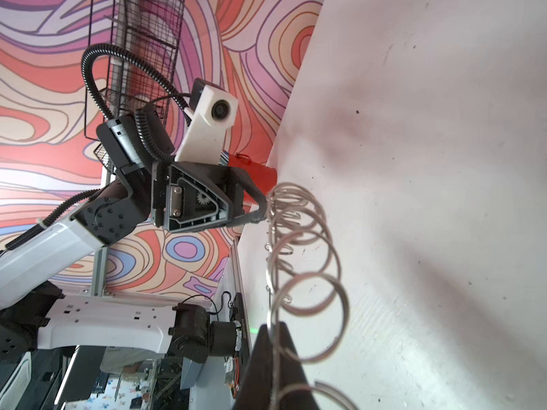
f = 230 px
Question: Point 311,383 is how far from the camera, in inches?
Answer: 10.8 in

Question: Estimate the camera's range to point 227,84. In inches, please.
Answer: 22.6 in

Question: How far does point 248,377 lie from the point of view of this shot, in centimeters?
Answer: 6.6 cm

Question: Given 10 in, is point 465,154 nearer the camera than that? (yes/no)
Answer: yes

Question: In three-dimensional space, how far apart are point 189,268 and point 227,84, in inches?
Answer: 21.4 in

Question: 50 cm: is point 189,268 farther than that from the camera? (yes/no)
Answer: yes

